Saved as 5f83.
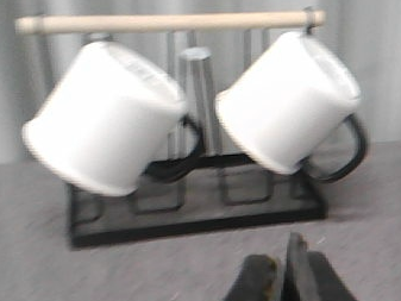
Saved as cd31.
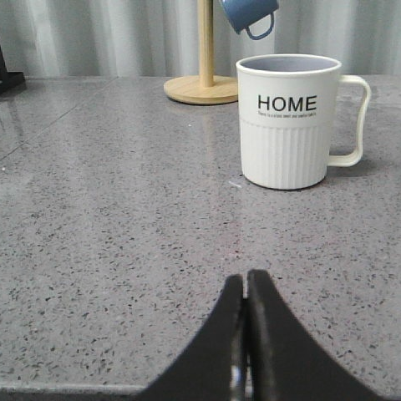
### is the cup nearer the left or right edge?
Right.

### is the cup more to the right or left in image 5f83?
Left.

